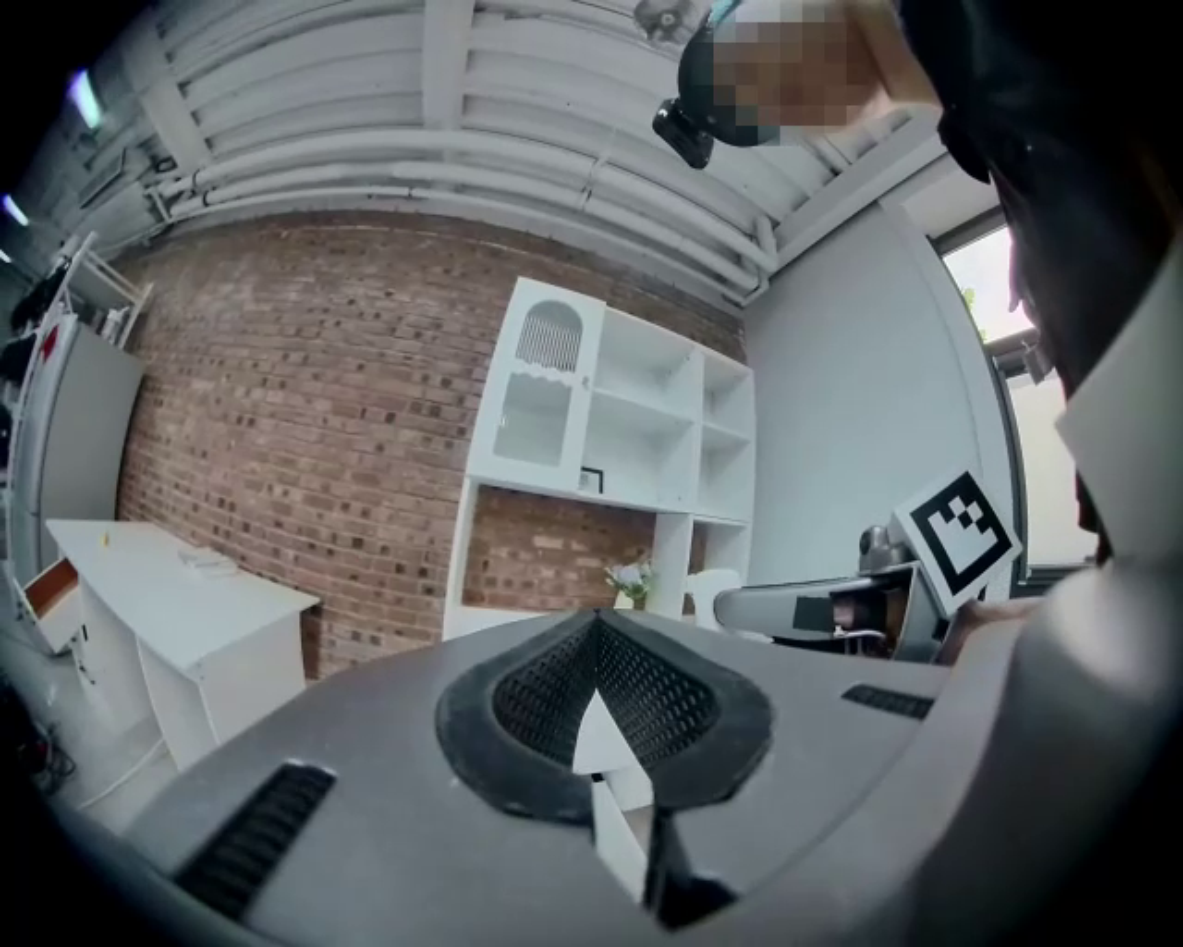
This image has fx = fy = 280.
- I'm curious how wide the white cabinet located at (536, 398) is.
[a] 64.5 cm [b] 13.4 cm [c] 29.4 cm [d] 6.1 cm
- c
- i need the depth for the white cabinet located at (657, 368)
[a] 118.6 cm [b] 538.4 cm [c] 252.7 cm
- a
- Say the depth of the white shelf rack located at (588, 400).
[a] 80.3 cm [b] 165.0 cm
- a
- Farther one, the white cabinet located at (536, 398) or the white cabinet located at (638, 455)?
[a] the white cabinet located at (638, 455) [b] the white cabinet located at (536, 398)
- a
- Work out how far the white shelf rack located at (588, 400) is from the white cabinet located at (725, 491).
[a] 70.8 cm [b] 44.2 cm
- a
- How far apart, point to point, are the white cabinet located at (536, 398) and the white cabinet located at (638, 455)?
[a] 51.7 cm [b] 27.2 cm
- a
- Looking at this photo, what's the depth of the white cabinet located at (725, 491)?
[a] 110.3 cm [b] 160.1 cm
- a
